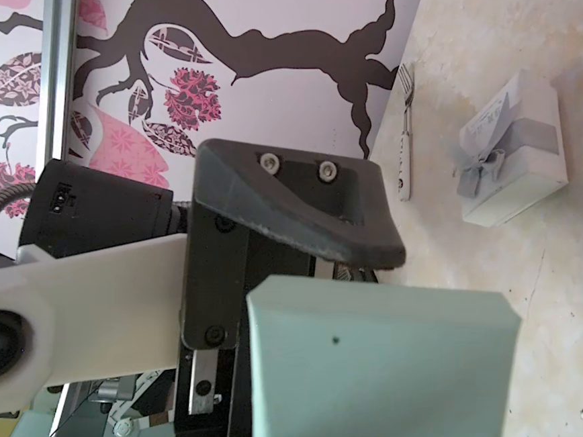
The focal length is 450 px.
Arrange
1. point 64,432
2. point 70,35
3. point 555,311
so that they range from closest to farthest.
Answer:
point 555,311 → point 70,35 → point 64,432

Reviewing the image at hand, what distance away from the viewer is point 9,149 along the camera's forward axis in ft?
2.32

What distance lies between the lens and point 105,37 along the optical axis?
0.66 metres

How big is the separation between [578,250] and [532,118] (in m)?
0.08

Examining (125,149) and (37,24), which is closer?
(37,24)

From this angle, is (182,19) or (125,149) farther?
(125,149)

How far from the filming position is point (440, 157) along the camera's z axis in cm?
44.3

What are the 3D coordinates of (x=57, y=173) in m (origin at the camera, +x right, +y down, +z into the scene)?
(-0.103, -0.019, 0.231)

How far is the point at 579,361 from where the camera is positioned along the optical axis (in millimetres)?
226

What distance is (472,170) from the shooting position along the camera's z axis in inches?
11.75

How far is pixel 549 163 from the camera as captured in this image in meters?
0.25

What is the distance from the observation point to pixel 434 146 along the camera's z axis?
0.47m

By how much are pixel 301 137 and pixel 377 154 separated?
0.431 ft

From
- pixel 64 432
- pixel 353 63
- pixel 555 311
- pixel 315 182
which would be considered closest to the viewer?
pixel 315 182

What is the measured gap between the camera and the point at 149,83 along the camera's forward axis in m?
0.69

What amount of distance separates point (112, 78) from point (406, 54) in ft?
1.34

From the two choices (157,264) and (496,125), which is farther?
(496,125)

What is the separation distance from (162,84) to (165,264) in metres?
0.56

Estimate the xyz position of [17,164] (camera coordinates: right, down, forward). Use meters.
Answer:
(-0.372, -0.070, 0.716)

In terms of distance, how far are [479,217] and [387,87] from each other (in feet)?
1.46

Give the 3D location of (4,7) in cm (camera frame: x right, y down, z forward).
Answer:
(-34.7, -24.6, 64.0)

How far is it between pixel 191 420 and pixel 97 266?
67 millimetres

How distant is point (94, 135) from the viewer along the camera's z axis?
0.71 m
